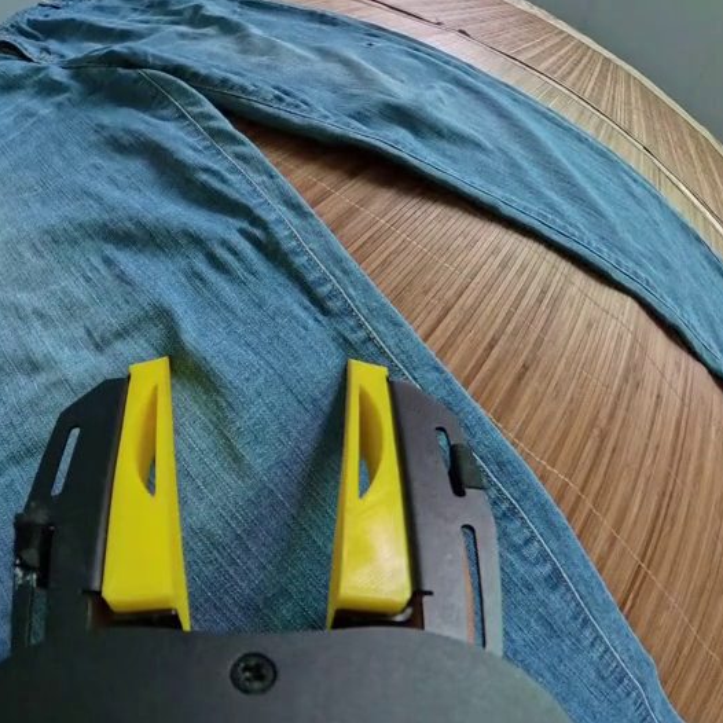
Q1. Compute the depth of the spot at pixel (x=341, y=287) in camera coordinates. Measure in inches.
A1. 7.7

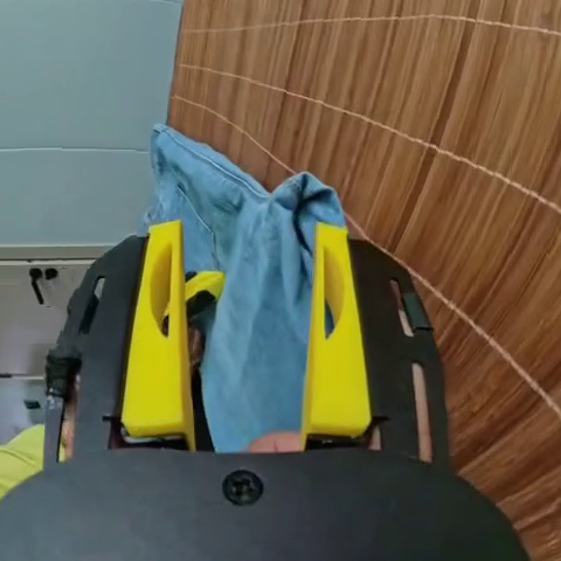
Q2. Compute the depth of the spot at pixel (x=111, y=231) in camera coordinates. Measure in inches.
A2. 45.6

